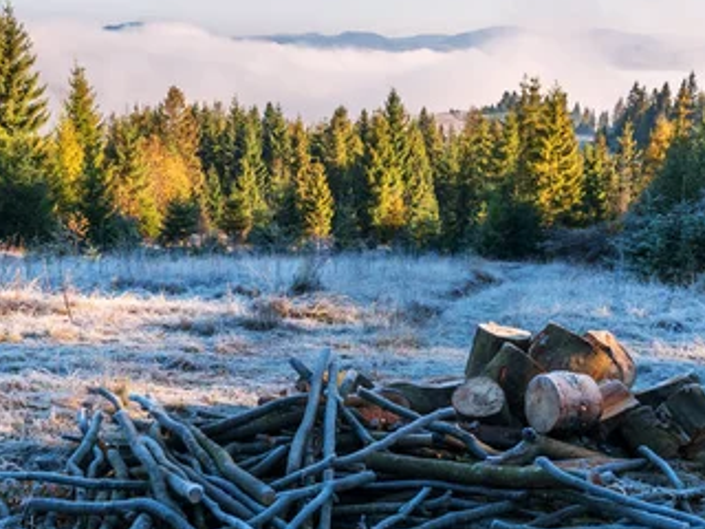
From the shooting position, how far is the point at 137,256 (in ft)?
62.5

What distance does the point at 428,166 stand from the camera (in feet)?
177

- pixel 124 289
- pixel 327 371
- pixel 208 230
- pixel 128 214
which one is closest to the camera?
pixel 327 371

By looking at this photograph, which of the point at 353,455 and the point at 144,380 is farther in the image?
the point at 144,380

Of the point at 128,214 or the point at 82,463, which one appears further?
the point at 128,214

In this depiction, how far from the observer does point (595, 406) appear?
4454 millimetres

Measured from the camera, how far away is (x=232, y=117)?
196 ft

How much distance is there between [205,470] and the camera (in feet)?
11.8

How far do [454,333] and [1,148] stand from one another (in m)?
19.1

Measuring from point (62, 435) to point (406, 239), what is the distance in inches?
1381

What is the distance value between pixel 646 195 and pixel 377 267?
1191 cm

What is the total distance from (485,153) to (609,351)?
38352mm

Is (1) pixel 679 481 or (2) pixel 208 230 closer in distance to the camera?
(1) pixel 679 481

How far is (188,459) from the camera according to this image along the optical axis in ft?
12.0

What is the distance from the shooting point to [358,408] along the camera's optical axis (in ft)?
14.4

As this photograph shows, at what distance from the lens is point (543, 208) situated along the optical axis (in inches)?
1286

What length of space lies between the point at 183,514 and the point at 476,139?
45.3m

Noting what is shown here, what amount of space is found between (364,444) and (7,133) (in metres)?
26.7

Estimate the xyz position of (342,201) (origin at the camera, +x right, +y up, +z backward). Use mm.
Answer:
(-696, 3844, -46806)

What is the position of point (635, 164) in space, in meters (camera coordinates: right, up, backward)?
(20.92, 7.29, -58.51)

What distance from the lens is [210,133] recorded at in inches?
2377

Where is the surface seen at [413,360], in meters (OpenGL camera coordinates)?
(0.65, -1.05, -8.09)

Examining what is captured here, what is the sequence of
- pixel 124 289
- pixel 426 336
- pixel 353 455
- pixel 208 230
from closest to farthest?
pixel 353 455 → pixel 426 336 → pixel 124 289 → pixel 208 230
